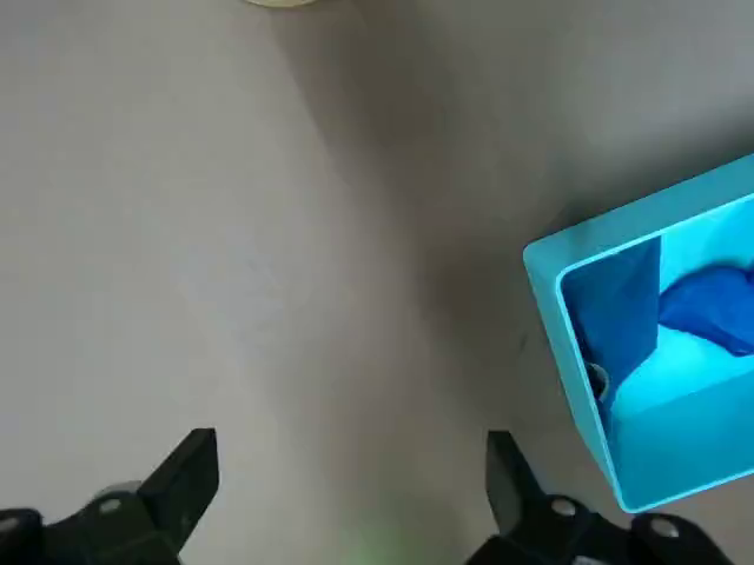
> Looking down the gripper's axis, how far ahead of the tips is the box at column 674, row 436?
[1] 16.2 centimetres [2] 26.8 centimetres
2
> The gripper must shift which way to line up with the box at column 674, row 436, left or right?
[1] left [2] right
2
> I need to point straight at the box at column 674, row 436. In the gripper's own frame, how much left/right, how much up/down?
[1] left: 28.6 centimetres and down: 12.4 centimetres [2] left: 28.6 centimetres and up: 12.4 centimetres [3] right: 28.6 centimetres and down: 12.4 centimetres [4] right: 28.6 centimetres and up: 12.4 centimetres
3
